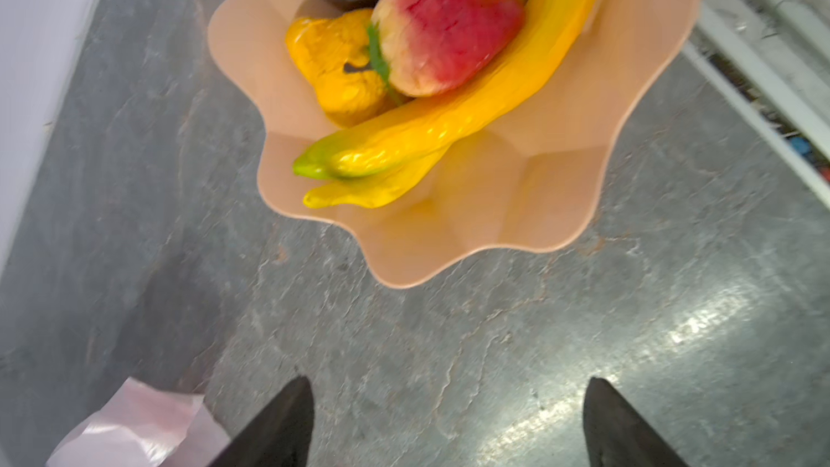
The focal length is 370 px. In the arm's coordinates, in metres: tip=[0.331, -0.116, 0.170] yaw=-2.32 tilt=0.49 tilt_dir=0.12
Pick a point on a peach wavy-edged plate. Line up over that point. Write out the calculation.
Peach wavy-edged plate: at (513, 212)
Going straight down, the gripper lands at: (537, 232)
Offset right in the picture ≈ -0.006 m
Offset up in the picture ≈ 0.022 m
Picture right, in the arm's axes = (cos(yaw), sin(yaw)) = (cos(-2.32), sin(-2.32)) = (-0.681, -0.732)
Picture up, in the arm's axes = (-sin(yaw), cos(yaw)) = (0.732, -0.681)
Move = offset right · picture right + offset up · picture up = -0.006 · (-0.681, -0.732) + 0.022 · (0.732, -0.681) = (0.020, -0.011) m
Target = tip + move = (0.331, -0.116) + (0.020, -0.011) = (0.351, -0.127) m
Distance to move = √(0.020² + (-0.011)²) = 0.023 m
Already lined up (within 0.02 m)? 0.023 ≥ 0.02, so no
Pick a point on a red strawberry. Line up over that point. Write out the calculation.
Red strawberry: at (444, 34)
Going straight down, the gripper lands at: (537, 232)
Offset right in the picture ≈ -0.029 m
Offset up in the picture ≈ 0.100 m
Picture right, in the arm's axes = (cos(yaw), sin(yaw)) = (cos(-2.32), sin(-2.32)) = (-0.681, -0.732)
Picture up, in the arm's axes = (-sin(yaw), cos(yaw)) = (0.732, -0.681)
Move = offset right · picture right + offset up · picture up = -0.029 · (-0.681, -0.732) + 0.100 · (0.732, -0.681) = (0.093, -0.047) m
Target = tip + move = (0.331, -0.116) + (0.093, -0.047) = (0.424, -0.163) m
Distance to move = √(0.093² + (-0.047)²) = 0.104 m
Already lined up (within 0.02 m)? 0.104 ≥ 0.02, so no
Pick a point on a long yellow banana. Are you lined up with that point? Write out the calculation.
Long yellow banana: at (489, 97)
Going straight down, the gripper lands at: (537, 232)
Offset right in the picture ≈ -0.018 m
Offset up in the picture ≈ 0.077 m
Picture right, in the arm's axes = (cos(yaw), sin(yaw)) = (cos(-2.32), sin(-2.32)) = (-0.681, -0.732)
Picture up, in the arm's axes = (-sin(yaw), cos(yaw)) = (0.732, -0.681)
Move = offset right · picture right + offset up · picture up = -0.018 · (-0.681, -0.732) + 0.077 · (0.732, -0.681) = (0.069, -0.039) m
Target = tip + move = (0.331, -0.116) + (0.069, -0.039) = (0.400, -0.155) m
Distance to move = √(0.069² + (-0.039)²) = 0.079 m
Lined up (within 0.02 m)? 0.079 ≥ 0.02, so no
